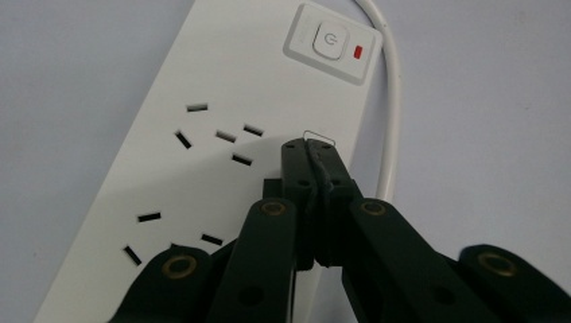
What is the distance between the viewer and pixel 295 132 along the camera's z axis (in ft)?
0.393

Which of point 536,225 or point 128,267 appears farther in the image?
point 536,225

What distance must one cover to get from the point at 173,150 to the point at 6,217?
0.075 m

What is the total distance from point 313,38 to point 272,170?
0.062 meters

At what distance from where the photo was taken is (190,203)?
10.6 cm

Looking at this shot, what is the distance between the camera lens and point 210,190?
0.109 meters

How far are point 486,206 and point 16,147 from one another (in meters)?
0.228

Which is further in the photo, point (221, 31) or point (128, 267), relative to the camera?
point (221, 31)

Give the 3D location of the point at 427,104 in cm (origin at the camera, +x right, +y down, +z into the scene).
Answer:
(8.0, -3.2, 16.4)

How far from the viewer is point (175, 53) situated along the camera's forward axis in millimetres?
117

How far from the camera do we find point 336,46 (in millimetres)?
129

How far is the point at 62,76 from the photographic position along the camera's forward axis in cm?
13.1

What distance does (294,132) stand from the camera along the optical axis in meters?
0.120

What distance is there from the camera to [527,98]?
179 millimetres

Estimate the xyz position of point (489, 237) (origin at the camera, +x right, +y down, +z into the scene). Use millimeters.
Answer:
(109, 41, 155)

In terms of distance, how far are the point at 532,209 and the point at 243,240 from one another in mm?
181

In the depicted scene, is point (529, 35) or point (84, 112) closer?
point (84, 112)

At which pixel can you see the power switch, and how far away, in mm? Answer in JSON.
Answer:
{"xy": [330, 38], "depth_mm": 130}
